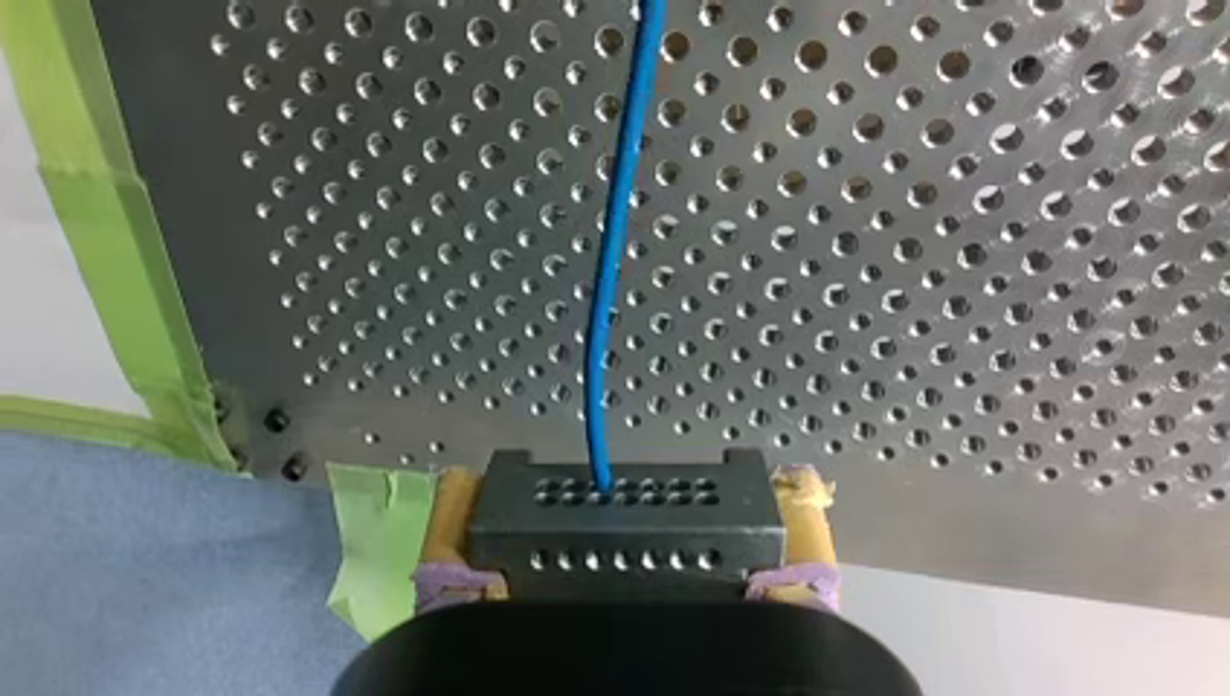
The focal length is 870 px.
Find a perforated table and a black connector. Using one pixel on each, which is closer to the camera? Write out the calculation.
Perforated table: pixel (941, 291), depth ~ 29.6 cm
Black connector: pixel (625, 514), depth ~ 11.3 cm
Compare the depths: 11.3 < 29.6
Closer: black connector
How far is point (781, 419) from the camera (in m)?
0.342
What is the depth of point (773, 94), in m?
0.268
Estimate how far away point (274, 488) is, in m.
0.455
